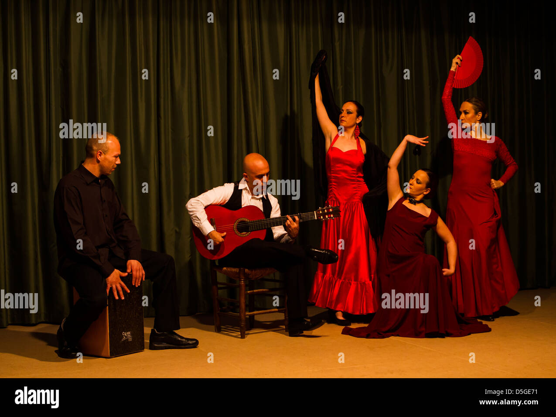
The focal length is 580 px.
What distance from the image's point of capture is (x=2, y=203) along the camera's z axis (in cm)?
424

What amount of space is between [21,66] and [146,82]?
90 cm

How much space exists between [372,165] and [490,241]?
1.07m

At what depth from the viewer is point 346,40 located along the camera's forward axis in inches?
201

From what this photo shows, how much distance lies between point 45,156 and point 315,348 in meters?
2.46

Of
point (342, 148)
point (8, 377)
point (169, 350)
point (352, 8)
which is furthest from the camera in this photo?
point (352, 8)

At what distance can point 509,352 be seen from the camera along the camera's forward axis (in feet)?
11.0

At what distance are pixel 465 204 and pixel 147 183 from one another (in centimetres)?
245

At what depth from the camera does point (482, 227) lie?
4.38 meters

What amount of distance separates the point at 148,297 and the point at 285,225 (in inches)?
57.0

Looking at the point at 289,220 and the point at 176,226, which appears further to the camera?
the point at 176,226

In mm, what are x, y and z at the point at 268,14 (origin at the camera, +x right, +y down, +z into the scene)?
(-80, -1617, 4867)

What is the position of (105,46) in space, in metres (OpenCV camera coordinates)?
(-1.32, -1.24, 4.45)

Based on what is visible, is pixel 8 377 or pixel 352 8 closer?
pixel 8 377

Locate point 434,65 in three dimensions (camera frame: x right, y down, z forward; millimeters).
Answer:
(1444, -1318, 5371)

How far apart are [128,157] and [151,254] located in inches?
46.8

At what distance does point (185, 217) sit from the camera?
4643mm

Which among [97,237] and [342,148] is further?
[342,148]

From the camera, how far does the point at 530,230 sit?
18.6 feet

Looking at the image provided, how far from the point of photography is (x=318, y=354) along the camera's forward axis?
335 centimetres

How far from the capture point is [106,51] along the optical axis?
445cm

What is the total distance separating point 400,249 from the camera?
156 inches

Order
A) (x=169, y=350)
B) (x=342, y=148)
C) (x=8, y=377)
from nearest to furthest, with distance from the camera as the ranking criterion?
(x=8, y=377), (x=169, y=350), (x=342, y=148)
